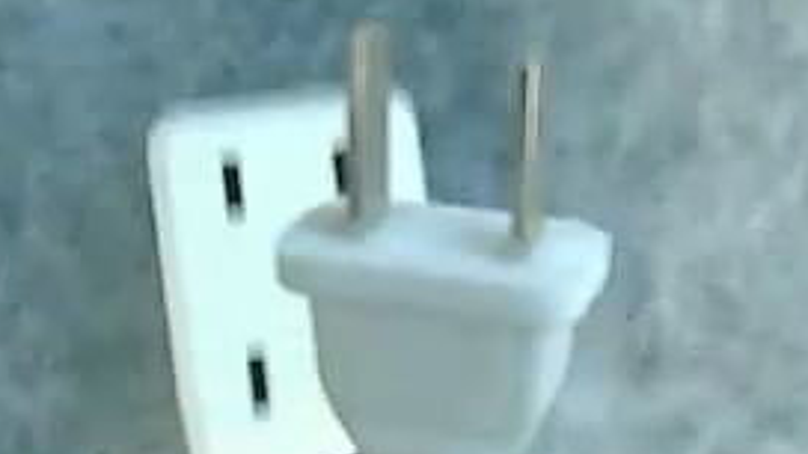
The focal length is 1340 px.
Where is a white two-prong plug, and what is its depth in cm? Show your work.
Pixel: (444, 307)
Endpoints: (311, 303), (559, 385)
Apparent size = √((559 − 311)² + (385 − 303)²) = 261 px
Real size ≈ 2.1 cm
Distance = focal length × real size / apparent size = 1340 × 2.1 / 261 = 10.8 cm
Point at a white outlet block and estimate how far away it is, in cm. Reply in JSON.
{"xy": [248, 164], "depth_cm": 14.6}
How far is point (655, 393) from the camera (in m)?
0.163
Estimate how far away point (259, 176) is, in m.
0.146
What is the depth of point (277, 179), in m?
0.146
